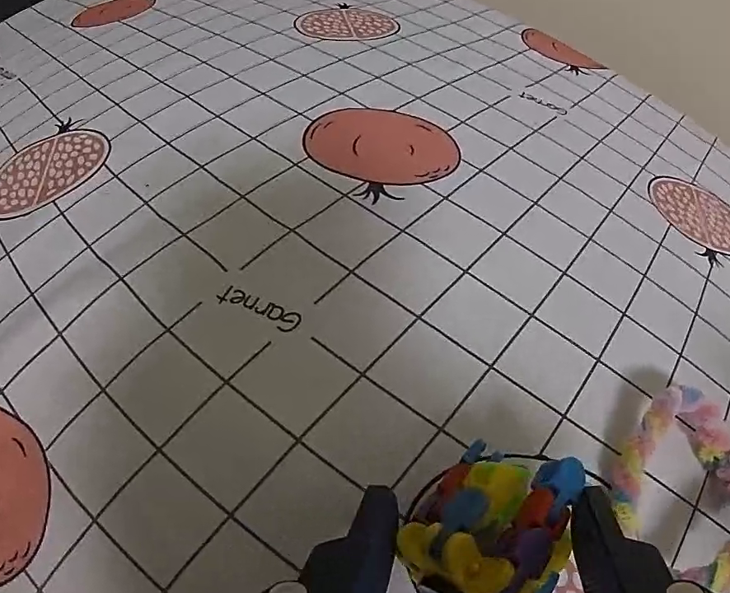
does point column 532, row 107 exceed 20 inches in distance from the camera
No.
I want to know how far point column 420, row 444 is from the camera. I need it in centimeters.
About 14.4 centimeters.
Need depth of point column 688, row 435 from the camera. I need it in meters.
About 0.150 meters.
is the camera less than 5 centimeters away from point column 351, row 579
No.
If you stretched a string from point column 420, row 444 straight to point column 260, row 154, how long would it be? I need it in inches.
About 5.7 inches.
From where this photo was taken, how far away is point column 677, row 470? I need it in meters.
About 0.143 meters.
